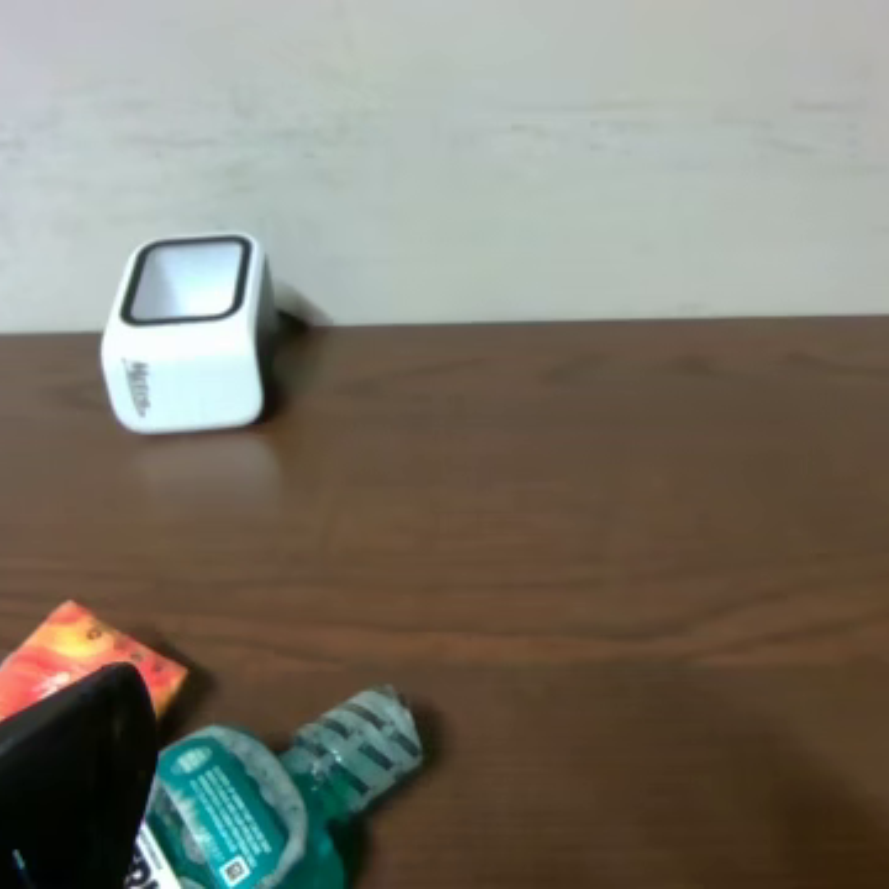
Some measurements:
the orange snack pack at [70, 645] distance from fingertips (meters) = 0.245
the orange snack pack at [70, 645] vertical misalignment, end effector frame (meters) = 0.107 down
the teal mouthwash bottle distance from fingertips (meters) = 0.168
